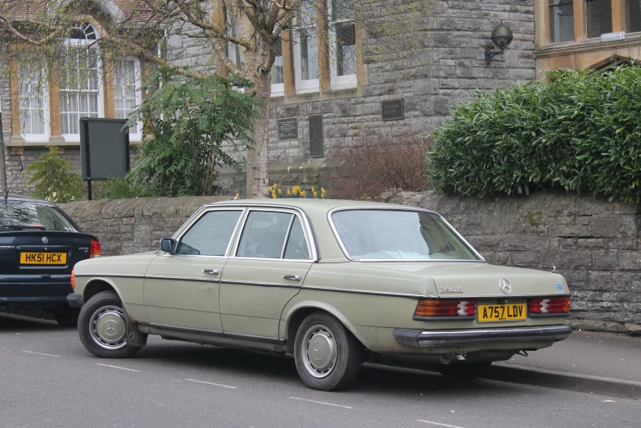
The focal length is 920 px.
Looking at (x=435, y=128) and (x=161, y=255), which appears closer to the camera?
(x=161, y=255)

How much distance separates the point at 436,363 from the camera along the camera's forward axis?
800 centimetres

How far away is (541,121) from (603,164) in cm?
96

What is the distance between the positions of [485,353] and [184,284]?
293cm

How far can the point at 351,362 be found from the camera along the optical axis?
286 inches

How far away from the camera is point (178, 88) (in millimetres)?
15867

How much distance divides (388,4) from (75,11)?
20.9 ft

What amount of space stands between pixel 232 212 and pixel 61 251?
3919mm

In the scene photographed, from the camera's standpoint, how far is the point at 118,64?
17.0m

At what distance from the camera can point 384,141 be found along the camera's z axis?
1733cm

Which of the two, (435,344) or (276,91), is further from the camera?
(276,91)

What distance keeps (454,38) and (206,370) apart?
12044mm

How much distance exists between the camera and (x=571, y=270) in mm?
10547

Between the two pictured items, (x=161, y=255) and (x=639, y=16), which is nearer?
(x=161, y=255)

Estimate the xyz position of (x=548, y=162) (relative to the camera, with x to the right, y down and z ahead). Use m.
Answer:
(2.63, -0.59, 10.66)

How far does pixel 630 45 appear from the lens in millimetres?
18578

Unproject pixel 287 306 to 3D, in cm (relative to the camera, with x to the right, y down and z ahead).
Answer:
(-27, 77, 771)

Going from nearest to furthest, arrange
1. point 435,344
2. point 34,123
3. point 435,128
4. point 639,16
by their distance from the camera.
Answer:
point 435,344 → point 435,128 → point 639,16 → point 34,123

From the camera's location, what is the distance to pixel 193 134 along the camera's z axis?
16531 mm

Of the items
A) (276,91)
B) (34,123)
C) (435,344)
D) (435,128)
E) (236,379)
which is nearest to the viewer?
(435,344)

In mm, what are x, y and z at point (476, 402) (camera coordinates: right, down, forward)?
(1238, 1494, 7316)

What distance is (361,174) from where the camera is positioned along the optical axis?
15969 millimetres

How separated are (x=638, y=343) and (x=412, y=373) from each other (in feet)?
8.57
